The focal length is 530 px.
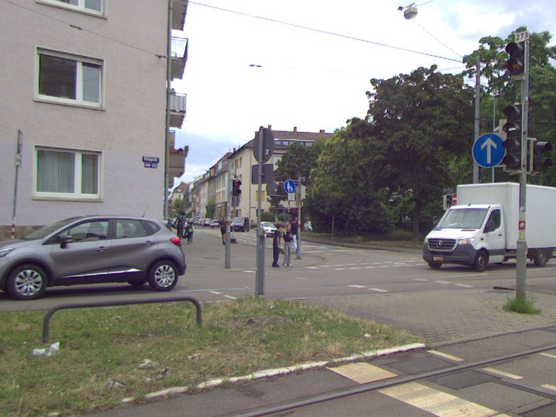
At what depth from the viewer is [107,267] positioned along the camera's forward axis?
1055 cm

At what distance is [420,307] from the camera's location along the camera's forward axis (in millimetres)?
8566

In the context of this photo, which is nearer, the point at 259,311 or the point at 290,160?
the point at 259,311

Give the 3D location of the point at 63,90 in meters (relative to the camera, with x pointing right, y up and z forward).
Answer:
(-7.89, 4.17, 19.94)

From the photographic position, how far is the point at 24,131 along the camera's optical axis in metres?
16.2

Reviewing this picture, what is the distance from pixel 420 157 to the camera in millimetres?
37451

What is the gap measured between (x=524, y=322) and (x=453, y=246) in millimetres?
9999

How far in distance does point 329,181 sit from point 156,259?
1214 inches

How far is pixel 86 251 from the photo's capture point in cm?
1033

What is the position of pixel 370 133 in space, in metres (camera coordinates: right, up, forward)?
(7.12, 5.55, 40.46)

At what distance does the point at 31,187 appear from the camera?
54.0 ft

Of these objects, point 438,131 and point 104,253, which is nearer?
point 104,253

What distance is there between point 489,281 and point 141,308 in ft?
27.2

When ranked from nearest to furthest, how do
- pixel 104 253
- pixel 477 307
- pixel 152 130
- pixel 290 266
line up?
pixel 477 307
pixel 104 253
pixel 290 266
pixel 152 130

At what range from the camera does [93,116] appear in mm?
17354

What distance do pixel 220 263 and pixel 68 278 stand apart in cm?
789

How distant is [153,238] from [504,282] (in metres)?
7.98

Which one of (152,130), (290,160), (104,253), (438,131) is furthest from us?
(290,160)

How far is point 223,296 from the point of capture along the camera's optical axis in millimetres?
9183

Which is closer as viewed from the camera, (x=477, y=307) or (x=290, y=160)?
(x=477, y=307)

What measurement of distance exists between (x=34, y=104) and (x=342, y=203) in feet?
94.1

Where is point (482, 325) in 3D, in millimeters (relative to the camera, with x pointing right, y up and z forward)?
(2951, -1622, 7473)

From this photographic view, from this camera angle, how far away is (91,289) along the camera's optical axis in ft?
34.7
